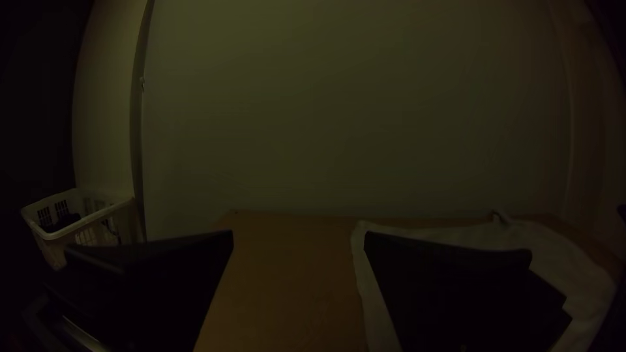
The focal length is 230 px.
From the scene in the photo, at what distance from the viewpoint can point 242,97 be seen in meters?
0.538

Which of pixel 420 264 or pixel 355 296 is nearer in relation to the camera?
pixel 420 264

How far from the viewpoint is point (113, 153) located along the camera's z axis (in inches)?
24.12

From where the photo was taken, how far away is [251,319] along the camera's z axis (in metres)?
0.211

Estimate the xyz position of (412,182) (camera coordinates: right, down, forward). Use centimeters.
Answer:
(29.9, 1.1, 54.3)

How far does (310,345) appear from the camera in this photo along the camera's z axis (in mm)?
179

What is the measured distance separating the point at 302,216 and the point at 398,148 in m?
0.293

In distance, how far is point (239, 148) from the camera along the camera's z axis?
1.870 ft

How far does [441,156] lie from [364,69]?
1.001 feet

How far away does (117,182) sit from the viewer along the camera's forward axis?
2.091ft

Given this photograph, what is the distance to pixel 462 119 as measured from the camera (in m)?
0.487

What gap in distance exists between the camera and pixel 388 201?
1.842 ft

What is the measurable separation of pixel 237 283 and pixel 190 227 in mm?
453

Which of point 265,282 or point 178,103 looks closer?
point 265,282

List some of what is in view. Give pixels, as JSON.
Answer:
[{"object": "t-shirt", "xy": [567, 254]}]

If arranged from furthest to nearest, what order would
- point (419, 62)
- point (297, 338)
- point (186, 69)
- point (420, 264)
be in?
point (186, 69) → point (419, 62) → point (297, 338) → point (420, 264)

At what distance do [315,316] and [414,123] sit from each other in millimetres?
496

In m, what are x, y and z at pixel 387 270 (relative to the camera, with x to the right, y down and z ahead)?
(0.036, 0.037, 0.081)
